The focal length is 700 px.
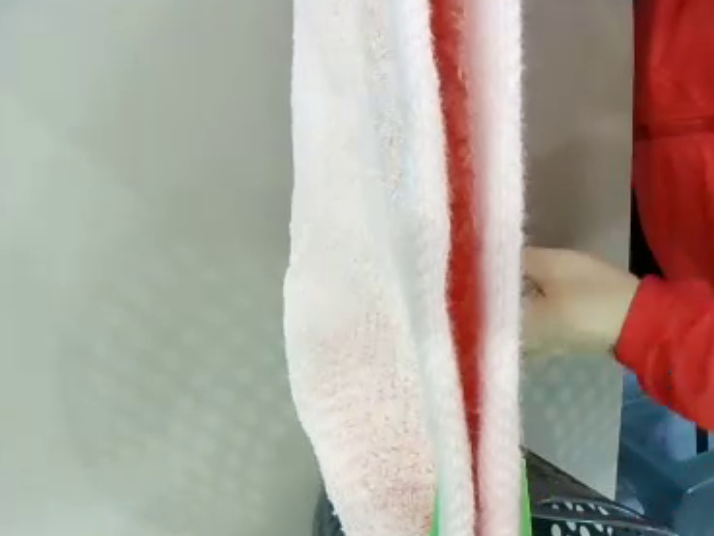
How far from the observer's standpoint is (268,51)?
48.7cm

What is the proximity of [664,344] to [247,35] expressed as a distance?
1.167 feet

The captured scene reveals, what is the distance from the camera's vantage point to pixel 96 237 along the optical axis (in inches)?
19.17

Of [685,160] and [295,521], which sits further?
[295,521]

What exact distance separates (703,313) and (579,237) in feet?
0.520

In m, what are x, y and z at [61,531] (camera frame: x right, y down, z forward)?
(-0.249, 0.207, 0.514)

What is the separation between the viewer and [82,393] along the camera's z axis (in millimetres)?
502

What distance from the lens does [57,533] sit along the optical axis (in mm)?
513

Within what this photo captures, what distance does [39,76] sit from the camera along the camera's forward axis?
46.2cm

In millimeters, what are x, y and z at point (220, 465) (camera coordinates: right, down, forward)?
(-110, 151, 528)

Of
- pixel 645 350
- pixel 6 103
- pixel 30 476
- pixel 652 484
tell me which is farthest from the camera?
pixel 652 484

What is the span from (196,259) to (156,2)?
0.617 feet

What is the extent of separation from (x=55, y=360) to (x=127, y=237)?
108 mm

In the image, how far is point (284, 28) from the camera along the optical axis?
485mm

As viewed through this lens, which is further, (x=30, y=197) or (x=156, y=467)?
(x=156, y=467)

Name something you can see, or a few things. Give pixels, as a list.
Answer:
- towel [410,235]

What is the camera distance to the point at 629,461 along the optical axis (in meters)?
1.329

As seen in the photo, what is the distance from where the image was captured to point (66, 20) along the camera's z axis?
0.458 meters
